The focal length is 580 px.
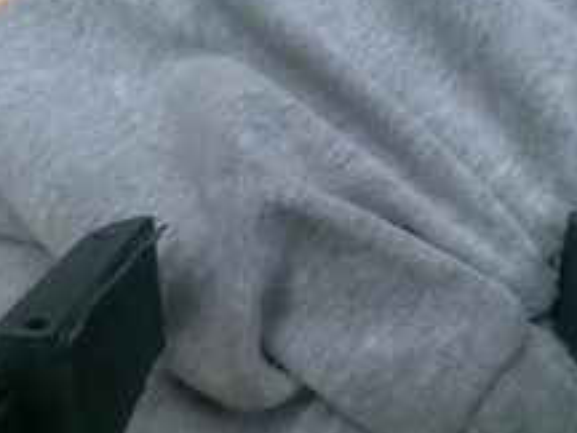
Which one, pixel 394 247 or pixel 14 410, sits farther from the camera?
pixel 394 247

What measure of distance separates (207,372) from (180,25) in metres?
0.09

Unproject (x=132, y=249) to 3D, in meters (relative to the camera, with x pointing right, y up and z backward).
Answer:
(-0.023, -0.005, -0.084)

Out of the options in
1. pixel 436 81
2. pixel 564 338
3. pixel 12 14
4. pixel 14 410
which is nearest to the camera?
pixel 14 410

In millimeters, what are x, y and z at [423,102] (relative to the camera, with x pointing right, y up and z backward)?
(28, 24, -120)

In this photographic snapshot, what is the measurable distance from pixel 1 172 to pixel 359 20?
82 millimetres

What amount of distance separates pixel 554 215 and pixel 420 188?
2.4 centimetres

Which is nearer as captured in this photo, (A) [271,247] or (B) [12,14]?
(A) [271,247]

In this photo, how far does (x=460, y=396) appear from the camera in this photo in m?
0.09

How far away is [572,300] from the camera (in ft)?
0.30

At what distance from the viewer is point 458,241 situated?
9.8 centimetres

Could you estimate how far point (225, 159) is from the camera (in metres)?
0.10

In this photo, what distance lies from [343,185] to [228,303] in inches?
1.15

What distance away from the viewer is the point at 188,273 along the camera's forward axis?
0.322 ft

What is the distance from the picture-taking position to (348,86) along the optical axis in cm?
12.1

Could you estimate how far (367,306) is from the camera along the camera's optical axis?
0.10 meters

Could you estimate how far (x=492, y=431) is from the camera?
3.38 inches
